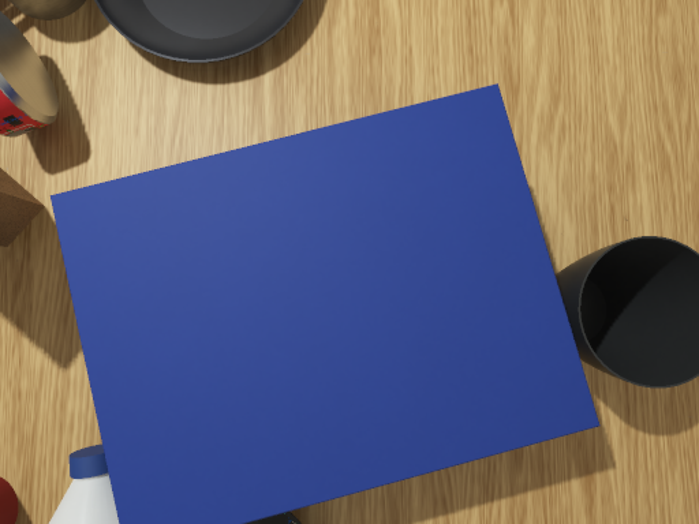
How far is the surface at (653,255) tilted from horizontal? Around 83 degrees.
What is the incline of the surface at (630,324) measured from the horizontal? Around 78 degrees.
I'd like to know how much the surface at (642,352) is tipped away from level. Around 81 degrees.
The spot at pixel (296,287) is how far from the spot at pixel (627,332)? Around 23.6 cm.
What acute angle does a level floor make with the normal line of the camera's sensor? Around 85 degrees.
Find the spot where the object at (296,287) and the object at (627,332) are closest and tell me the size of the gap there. Around 0.6 cm.
